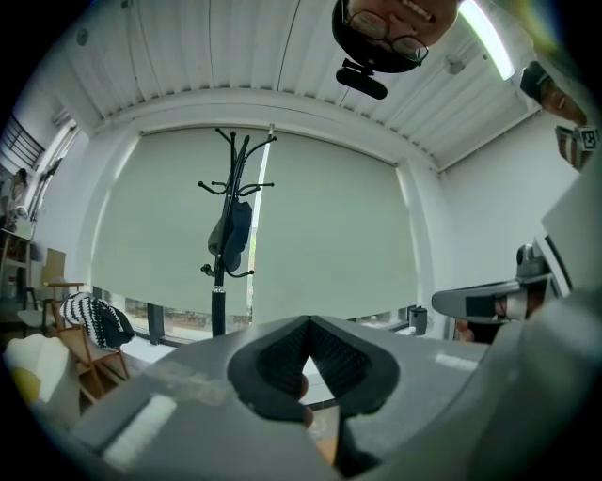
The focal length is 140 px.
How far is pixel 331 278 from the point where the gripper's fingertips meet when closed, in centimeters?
102.8

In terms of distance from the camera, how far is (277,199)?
112.6 cm

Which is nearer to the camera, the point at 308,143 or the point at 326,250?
the point at 326,250

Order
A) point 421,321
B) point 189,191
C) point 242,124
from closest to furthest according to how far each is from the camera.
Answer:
point 189,191 → point 421,321 → point 242,124

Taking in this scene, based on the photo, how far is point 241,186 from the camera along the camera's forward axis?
1072mm

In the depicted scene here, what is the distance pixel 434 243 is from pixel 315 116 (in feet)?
6.317

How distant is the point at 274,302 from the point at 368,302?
2.616 feet

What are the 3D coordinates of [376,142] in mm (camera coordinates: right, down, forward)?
(894, -1277, 1430)

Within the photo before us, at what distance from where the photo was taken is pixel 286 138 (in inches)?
51.25

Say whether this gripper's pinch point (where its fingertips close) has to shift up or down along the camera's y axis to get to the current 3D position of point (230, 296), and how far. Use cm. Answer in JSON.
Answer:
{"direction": "down", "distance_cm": 30.7}

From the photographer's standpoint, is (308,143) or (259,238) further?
(308,143)

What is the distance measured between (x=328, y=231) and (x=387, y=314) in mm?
1170

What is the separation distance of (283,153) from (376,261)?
137.4 cm

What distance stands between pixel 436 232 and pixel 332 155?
1.532 metres

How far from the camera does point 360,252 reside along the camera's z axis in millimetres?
1213

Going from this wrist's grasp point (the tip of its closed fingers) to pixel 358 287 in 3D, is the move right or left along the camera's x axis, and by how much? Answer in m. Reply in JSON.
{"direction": "right", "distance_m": 0.451}

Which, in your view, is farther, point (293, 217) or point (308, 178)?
point (308, 178)

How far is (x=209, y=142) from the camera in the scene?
108.2cm

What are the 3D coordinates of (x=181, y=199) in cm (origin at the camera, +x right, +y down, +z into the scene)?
(-101.5, -37.0, 91.9)

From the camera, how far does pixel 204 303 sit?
2.703 ft

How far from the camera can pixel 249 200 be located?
3.498 feet

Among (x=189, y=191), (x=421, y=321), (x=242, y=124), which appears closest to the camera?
(x=189, y=191)

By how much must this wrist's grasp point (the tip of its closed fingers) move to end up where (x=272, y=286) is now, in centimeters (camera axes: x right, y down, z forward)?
(-24.0, 24.4, 86.6)

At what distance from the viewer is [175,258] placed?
82.9 centimetres

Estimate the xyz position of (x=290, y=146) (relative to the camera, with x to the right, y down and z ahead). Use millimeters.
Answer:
(-151, -1019, 1288)

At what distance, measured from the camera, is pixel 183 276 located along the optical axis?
82.3 cm

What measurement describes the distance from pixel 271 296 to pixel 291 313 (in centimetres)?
19.0
